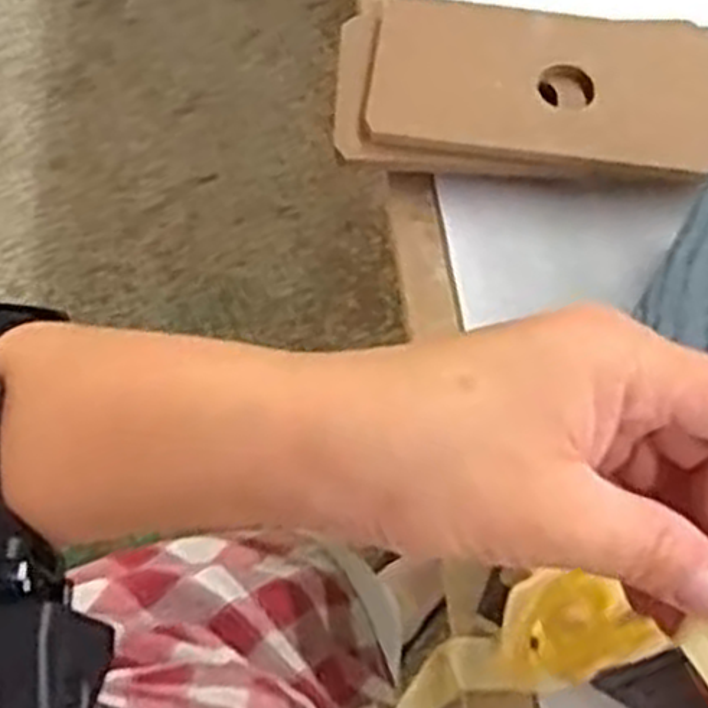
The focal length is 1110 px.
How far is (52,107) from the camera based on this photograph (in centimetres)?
146.3

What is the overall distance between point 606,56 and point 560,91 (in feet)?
0.097

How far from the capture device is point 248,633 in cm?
57.6

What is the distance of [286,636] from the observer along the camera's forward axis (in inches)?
23.68

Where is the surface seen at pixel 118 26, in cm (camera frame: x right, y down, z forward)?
(-32.6, -45.8, 152.1)

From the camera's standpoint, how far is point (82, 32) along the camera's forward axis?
1.522 metres

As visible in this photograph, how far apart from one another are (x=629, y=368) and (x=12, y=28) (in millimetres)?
1445

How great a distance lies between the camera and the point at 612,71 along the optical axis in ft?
1.778

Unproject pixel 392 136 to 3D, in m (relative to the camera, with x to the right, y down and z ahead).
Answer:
(0.019, -0.106, 0.529)

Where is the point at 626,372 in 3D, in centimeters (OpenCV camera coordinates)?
(6.3, 0.4, 25.4)

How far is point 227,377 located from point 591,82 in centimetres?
35.0

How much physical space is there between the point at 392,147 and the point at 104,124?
99.3 cm

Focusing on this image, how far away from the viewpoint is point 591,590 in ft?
1.051

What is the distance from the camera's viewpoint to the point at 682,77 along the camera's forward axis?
0.538 meters

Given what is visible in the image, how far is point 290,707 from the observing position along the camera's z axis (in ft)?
1.630

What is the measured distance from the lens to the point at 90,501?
0.268 m
